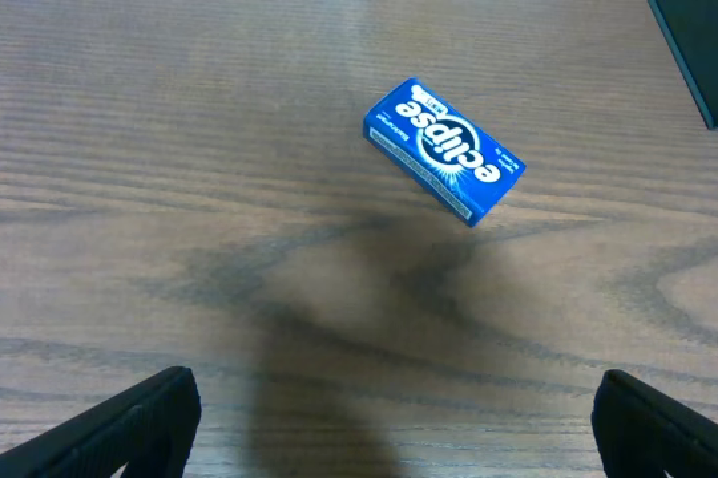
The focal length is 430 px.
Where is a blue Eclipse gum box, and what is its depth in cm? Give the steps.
Location: (464, 167)
Edge pixels: (382, 99), (501, 198)
Span in pixels = √((501 − 382)² + (198 − 99)²) = 155 px
True span ≈ 7.7 cm
Depth = focal length × true span / span in pixels = 430 × 7.7 / 155 = 21.4 cm
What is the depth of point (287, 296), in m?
0.201
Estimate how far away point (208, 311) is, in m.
0.196
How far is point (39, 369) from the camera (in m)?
0.182
